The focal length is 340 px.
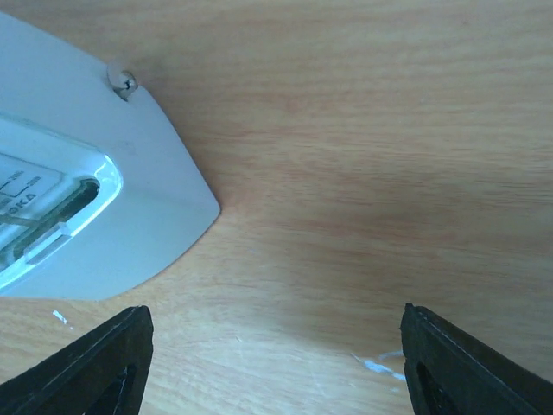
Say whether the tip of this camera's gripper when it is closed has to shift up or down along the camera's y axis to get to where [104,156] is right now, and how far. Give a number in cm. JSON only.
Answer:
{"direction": "up", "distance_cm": 5.1}

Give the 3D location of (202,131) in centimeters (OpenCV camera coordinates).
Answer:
(-4.0, -4.1, 19.2)

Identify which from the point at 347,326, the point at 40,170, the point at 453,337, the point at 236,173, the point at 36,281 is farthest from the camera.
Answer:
the point at 236,173

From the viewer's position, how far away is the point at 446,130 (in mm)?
157

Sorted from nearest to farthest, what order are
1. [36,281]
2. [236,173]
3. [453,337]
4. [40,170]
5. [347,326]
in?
[453,337] < [40,170] < [36,281] < [347,326] < [236,173]

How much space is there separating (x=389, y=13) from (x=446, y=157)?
81mm

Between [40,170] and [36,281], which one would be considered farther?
[36,281]

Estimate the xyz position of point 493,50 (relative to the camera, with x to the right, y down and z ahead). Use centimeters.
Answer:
(10.2, -7.2, 15.7)

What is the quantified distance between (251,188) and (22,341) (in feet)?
0.559

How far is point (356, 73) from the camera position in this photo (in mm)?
173

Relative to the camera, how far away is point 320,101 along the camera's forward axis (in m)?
0.176

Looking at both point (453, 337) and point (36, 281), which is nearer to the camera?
point (453, 337)

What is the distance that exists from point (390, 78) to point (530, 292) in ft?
0.373

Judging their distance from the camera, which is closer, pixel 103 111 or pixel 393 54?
pixel 103 111

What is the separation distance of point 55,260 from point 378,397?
0.146 m

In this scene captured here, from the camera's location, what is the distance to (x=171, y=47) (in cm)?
20.6

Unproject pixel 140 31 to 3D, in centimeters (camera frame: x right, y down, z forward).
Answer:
(-8.5, -11.1, 21.5)

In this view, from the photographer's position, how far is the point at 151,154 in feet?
0.497

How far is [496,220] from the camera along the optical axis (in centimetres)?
14.6

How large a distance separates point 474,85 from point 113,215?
0.168m

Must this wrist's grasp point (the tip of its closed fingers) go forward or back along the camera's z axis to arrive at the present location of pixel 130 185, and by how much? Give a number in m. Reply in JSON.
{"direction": "forward", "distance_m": 0.030}

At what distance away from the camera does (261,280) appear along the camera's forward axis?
17.0cm

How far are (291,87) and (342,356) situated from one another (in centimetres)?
13.6

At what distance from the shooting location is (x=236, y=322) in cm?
17.0

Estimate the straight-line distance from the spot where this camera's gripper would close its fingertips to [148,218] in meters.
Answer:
0.077

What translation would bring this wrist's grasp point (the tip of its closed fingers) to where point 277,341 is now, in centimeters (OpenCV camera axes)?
(0.1, 3.2, 6.8)

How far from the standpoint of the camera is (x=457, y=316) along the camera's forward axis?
5.70 inches
